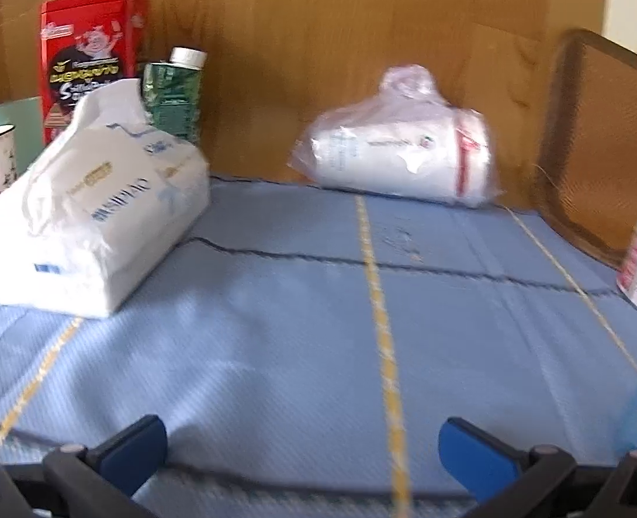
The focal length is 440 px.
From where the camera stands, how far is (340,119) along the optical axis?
39.4 centimetres

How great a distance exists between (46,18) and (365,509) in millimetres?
416

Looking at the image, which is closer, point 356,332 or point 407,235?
point 356,332

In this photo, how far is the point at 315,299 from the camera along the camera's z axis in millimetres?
236

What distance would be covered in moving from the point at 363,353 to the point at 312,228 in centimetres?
14.2

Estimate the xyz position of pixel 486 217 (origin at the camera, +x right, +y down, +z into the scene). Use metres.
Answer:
(0.158, -0.043, 0.390)

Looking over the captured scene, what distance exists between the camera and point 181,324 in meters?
0.20

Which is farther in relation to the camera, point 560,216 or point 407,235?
point 560,216

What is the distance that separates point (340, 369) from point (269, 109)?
360mm

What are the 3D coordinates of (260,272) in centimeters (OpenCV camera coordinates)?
(-3.4, 0.7, 25.4)

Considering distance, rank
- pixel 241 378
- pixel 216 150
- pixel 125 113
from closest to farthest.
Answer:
pixel 241 378 → pixel 125 113 → pixel 216 150

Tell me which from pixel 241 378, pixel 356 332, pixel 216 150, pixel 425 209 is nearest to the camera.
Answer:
pixel 241 378

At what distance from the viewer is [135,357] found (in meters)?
0.18

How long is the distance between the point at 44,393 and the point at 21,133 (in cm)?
30.7

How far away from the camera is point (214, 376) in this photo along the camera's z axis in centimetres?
17.5

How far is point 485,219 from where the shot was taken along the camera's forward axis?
0.39 m

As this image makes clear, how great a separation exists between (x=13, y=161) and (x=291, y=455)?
28.4cm

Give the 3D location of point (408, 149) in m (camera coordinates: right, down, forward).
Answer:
(0.080, -0.100, 0.378)

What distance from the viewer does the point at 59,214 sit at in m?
0.18

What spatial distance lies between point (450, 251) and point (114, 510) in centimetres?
28.7

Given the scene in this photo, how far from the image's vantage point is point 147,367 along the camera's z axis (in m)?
0.17

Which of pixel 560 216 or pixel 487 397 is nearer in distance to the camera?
pixel 487 397

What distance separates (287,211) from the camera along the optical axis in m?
0.34
